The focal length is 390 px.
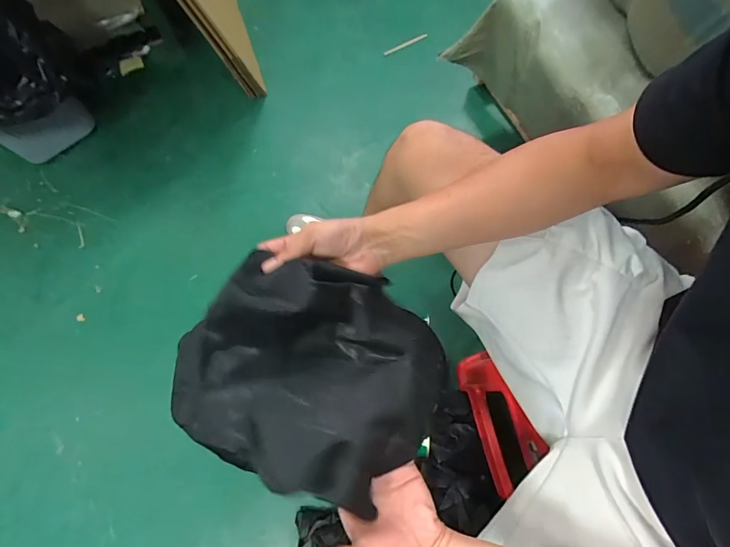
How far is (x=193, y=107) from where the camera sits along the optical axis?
135.6 cm

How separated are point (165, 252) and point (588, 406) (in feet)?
3.20

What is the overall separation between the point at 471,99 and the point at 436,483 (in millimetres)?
995

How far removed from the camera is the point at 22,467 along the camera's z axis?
888mm

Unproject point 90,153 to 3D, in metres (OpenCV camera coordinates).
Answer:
(-0.851, -0.374, 1.225)

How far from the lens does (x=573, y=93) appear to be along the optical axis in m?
0.67

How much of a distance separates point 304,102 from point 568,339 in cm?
132.0

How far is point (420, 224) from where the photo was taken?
0.43 m

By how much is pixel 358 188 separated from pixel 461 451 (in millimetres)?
670

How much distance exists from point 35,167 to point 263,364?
1.18 m

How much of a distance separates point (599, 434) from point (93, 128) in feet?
4.93

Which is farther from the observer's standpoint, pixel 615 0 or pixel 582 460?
pixel 615 0

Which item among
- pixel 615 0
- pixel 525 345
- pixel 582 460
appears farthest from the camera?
pixel 615 0

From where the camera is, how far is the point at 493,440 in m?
0.72

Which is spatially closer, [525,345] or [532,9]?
[525,345]

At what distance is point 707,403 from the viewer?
292 mm

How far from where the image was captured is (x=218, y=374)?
1.211 feet

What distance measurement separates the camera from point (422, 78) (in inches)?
57.27

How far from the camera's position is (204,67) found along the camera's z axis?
1295 mm

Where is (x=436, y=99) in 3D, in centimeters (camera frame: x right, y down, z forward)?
(27.9, -67.9, 153.6)

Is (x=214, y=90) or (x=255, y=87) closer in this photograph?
(x=255, y=87)

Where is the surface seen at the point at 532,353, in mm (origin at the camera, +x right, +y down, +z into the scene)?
(212, 101, 498)

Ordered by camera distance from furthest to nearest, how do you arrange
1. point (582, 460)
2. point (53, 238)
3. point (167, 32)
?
point (167, 32) > point (53, 238) > point (582, 460)
